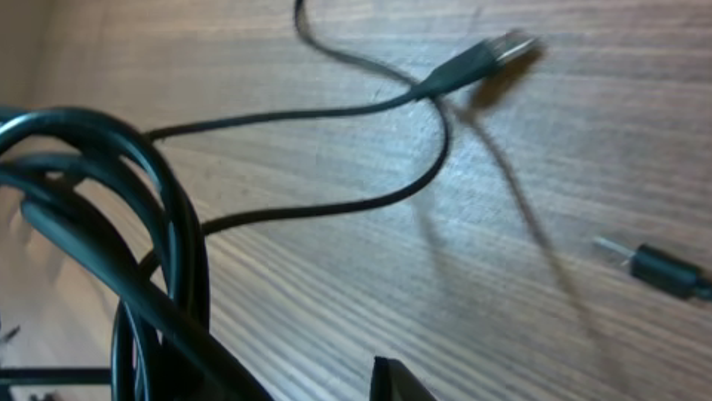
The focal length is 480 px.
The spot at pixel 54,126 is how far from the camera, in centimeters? 9.1 centimeters.
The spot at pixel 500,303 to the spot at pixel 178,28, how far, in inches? 13.6 inches.
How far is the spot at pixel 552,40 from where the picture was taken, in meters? 0.193 meters.
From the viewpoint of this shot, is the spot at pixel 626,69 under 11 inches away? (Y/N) Y.
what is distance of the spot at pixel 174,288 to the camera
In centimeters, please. 9.0 centimeters.
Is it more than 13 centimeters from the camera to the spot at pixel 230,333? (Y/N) Y.
